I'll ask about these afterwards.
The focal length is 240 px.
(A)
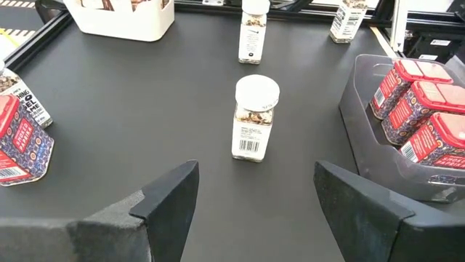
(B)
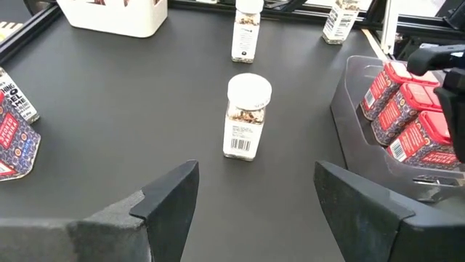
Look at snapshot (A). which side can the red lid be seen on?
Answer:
right
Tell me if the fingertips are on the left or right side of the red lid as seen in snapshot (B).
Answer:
left
